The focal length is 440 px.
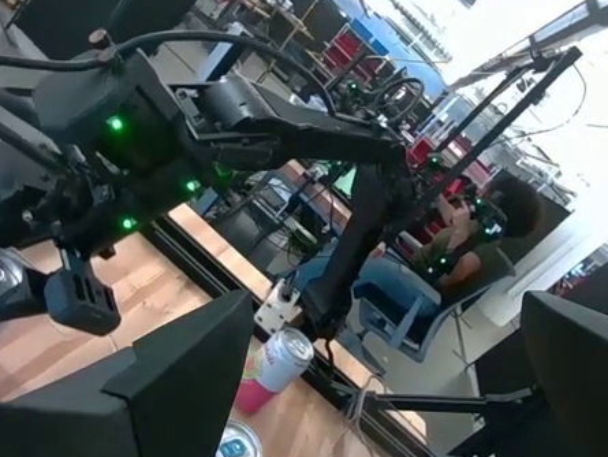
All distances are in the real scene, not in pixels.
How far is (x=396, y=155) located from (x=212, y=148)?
242mm

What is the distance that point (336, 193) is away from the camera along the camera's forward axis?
1.86 metres

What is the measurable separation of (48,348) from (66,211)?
0.25 meters

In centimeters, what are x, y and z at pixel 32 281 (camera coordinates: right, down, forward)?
(-19.5, 3.8, 34.1)

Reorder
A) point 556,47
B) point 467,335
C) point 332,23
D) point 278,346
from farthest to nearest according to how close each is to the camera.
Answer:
point 332,23 → point 467,335 → point 556,47 → point 278,346

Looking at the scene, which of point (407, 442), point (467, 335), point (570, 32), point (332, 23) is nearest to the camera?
point (407, 442)

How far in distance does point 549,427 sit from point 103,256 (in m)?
0.69

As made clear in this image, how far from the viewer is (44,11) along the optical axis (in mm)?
2757

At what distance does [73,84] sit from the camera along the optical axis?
0.31 m

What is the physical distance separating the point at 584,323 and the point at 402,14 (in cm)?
524.1

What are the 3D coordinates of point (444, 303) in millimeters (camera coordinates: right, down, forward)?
(673, 355, 2050)

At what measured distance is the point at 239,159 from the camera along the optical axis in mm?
353

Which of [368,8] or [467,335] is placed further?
[368,8]

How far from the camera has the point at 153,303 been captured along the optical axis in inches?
26.46

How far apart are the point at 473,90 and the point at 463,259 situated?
328.2 cm

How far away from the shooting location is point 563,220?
4536 mm

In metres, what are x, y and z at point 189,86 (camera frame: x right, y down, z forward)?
(-0.093, -0.116, 0.378)

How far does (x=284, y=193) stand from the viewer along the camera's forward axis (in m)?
2.88

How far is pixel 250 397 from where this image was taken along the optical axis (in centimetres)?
62.1

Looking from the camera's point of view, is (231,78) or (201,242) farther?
(201,242)

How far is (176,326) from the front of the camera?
0.09m

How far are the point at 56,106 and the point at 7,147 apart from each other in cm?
5.4

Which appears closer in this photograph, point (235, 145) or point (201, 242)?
point (235, 145)
